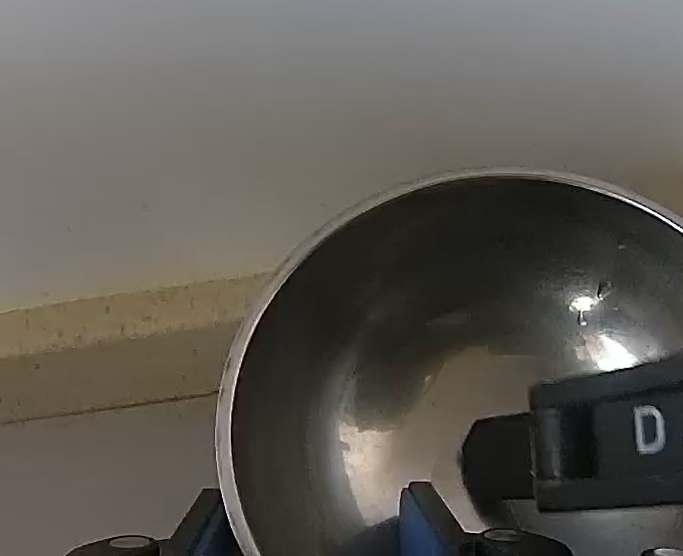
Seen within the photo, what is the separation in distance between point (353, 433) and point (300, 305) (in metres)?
0.029

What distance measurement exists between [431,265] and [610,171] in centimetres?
9.9

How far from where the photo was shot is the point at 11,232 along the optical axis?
7.41 inches

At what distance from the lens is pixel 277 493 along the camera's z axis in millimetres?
138

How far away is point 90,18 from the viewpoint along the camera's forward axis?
0.484 ft

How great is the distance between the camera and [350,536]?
0.475 ft

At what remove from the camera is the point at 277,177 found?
197mm

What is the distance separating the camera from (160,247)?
20.7 cm

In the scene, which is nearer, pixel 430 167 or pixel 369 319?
pixel 369 319

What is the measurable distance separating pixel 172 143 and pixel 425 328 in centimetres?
7.7

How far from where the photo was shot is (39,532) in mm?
206

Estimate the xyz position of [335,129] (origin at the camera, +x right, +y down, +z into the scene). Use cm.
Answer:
(-0.1, -3.8, 18.9)

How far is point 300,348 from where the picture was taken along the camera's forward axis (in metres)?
0.146

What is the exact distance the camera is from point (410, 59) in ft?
0.579

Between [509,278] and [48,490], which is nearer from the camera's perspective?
[509,278]

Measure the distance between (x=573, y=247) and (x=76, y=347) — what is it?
140mm

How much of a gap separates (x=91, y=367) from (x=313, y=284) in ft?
0.342

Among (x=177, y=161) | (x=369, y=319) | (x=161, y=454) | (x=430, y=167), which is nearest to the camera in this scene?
(x=369, y=319)

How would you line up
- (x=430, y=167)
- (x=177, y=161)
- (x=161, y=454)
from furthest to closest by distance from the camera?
(x=161, y=454) → (x=430, y=167) → (x=177, y=161)

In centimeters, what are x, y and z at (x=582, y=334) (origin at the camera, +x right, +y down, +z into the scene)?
(5.2, 1.2, 15.8)

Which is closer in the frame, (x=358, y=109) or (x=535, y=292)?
(x=535, y=292)

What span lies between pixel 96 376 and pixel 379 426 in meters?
0.107

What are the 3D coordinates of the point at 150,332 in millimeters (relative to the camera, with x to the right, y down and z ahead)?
(-55, 15, 213)
